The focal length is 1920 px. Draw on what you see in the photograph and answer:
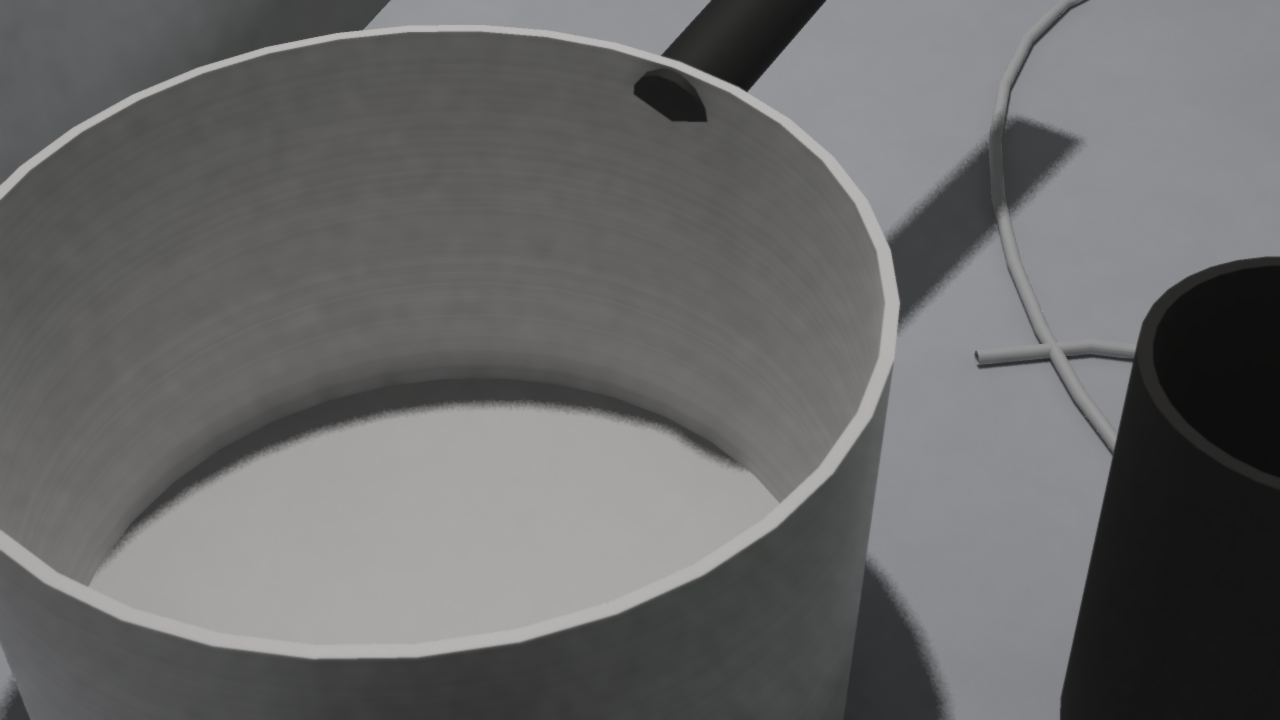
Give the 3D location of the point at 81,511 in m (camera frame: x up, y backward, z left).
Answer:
(-0.037, -0.475, 0.138)

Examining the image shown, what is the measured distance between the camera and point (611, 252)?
502mm

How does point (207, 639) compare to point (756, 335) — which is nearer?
point (207, 639)

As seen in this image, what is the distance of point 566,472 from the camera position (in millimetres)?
512

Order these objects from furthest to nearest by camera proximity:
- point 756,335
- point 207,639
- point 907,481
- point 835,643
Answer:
point 907,481
point 756,335
point 835,643
point 207,639

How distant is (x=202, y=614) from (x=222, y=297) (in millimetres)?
81

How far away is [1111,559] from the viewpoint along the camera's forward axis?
0.404 meters

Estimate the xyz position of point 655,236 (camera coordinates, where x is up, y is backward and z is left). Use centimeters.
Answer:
(3.1, -49.1, -0.4)

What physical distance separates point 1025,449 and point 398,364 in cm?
17.4

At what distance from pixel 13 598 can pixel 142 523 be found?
148 mm

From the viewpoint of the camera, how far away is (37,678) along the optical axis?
1.215 ft

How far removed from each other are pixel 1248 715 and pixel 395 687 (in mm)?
179

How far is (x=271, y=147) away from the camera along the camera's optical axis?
47.8 centimetres

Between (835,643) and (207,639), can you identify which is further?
(835,643)

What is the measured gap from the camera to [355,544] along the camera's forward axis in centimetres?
49.3

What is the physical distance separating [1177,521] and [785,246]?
12.1 cm

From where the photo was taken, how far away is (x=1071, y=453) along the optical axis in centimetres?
52.1

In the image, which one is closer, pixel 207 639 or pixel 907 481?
pixel 207 639

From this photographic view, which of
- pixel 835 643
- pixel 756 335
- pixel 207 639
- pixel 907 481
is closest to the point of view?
pixel 207 639

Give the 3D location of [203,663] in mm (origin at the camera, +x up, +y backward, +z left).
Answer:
(-52, -329, 75)

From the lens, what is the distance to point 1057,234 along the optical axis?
1.949ft

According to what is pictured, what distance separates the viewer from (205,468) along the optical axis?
20.24 inches

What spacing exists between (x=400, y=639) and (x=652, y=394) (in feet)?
0.335
